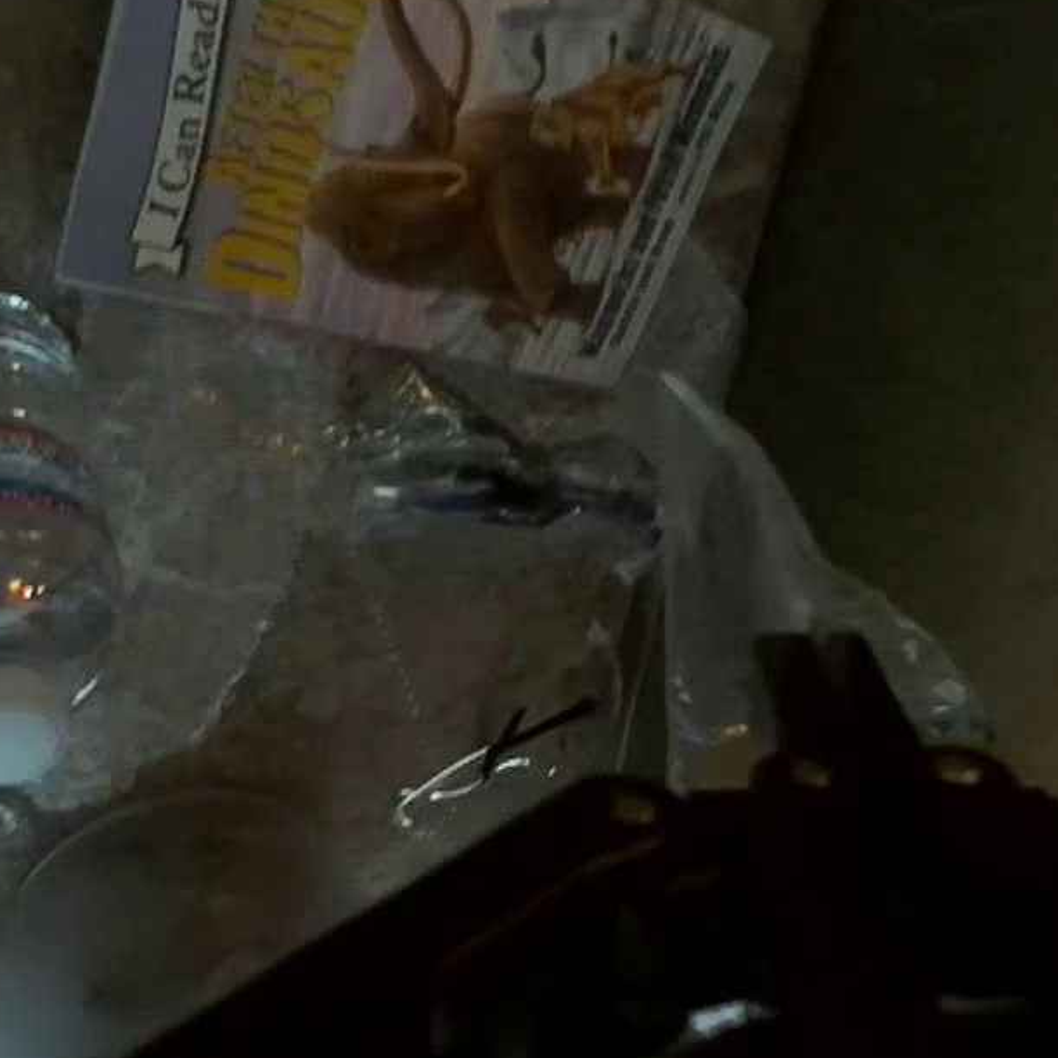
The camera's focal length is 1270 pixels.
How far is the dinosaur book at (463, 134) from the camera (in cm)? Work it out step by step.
Real size ~ 22.1 cm
Endpoints: (103, 65), (706, 181)
Size in pixels = sqrt((706 - 103)**2 + (181 - 65)**2) = 614 px
Depth = focal length * real size / size in pixels = 1270 * 22.1 / 614 = 45.7 cm
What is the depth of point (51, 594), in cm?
33.7
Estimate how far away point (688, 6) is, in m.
0.45
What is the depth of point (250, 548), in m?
0.50
